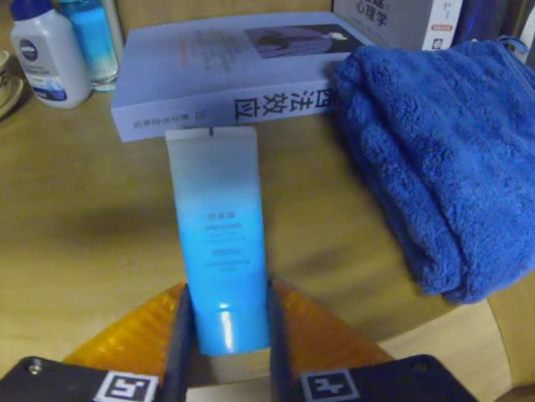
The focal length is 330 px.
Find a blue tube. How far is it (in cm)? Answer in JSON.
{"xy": [213, 259], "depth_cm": 12.5}
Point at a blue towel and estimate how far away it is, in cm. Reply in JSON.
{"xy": [485, 178], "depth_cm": 12.2}
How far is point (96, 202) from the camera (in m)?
0.195
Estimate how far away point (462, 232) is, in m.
0.117
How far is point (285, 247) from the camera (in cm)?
16.9
